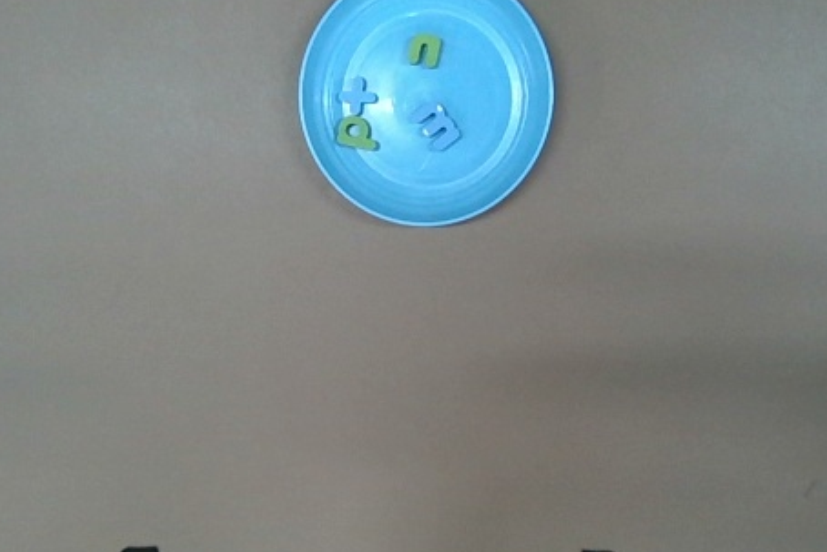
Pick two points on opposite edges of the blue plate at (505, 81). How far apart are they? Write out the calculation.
Actual span ≈ 20.1 cm
Edges: (297, 94), (552, 94)
Apparent span = 552 - 297 = 255 px
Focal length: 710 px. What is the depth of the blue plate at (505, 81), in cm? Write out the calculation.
Distance from the camera = focal length * actual span / apparent span = 710 * 20.1 / 255 = 56.0 cm
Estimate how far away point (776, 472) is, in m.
0.627
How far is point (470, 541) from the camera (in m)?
0.655
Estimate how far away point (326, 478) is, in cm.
64.8
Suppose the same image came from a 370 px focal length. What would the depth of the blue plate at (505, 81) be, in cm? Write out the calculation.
Distance from the camera = focal length * actual span / apparent span = 370 * 20.1 / 255 = 29.2 cm
